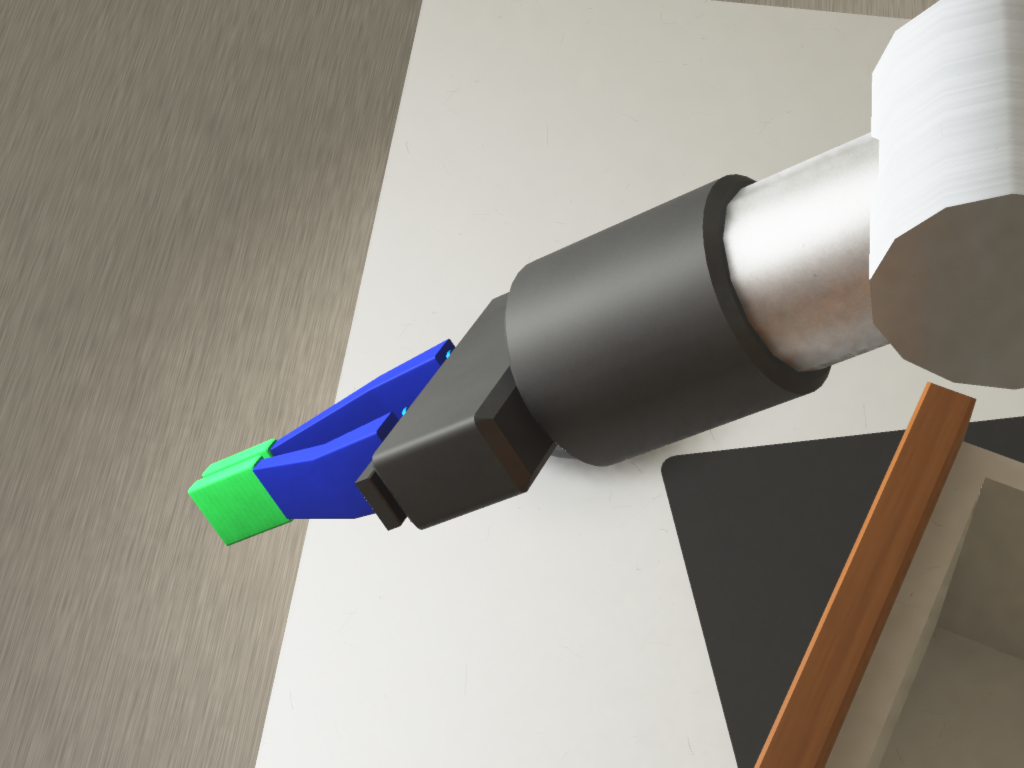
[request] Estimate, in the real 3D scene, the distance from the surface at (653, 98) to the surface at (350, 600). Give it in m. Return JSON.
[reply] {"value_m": 0.395}
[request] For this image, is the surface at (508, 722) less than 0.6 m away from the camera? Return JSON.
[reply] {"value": false}
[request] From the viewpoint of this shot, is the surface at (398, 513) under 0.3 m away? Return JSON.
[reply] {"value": false}
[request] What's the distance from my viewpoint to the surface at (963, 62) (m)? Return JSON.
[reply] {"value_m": 0.523}
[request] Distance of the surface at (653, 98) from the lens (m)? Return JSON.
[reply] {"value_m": 1.247}
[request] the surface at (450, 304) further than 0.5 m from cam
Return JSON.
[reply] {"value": true}
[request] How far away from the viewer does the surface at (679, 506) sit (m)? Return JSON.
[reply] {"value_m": 1.054}
